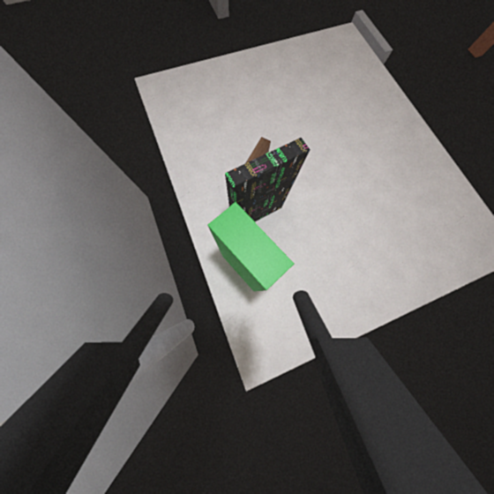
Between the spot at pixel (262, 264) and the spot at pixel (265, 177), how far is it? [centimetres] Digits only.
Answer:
16.5
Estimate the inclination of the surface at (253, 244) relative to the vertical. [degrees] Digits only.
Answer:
90
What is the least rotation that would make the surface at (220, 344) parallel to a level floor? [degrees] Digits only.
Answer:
0
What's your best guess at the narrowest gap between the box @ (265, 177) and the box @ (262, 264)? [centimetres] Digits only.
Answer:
3.5
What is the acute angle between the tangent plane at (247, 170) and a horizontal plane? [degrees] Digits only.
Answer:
0
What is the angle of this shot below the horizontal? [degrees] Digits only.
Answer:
77
